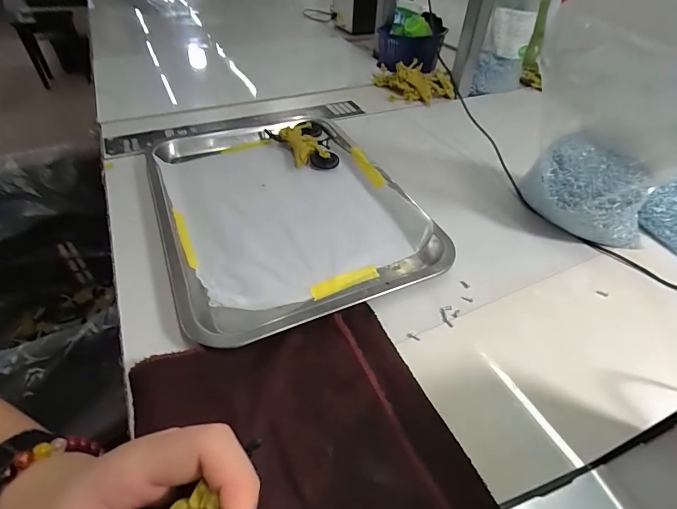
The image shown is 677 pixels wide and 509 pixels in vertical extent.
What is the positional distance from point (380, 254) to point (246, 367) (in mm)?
173

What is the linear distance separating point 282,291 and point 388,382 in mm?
125

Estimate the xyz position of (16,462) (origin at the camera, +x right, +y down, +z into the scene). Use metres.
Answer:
(-0.166, 0.107, 0.189)

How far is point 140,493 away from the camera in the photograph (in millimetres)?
146

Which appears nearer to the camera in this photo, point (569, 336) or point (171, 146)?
point (569, 336)

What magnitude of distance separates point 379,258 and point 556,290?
6.96 inches

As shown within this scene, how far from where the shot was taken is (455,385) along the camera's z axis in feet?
0.947

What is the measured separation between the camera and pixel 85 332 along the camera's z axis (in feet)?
1.427

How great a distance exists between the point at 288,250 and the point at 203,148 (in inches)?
8.62

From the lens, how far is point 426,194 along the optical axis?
1.510 feet

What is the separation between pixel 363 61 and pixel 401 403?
81.5cm

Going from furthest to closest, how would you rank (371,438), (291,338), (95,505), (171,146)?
(171,146)
(291,338)
(371,438)
(95,505)

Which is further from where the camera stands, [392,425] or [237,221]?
[237,221]

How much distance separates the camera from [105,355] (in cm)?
45.0

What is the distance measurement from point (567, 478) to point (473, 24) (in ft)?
2.325

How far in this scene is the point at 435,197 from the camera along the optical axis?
1.497ft

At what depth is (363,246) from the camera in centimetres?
38.0

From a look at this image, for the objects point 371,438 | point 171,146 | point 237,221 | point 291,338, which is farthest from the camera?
point 171,146

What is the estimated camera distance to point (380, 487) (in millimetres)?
225

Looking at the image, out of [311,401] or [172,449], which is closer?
[172,449]

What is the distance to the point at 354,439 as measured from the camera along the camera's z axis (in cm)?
24.7

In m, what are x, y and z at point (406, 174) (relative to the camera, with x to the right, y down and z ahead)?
(0.091, -0.107, 0.489)

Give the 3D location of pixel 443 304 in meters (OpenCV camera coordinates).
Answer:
(0.098, 0.047, 0.339)
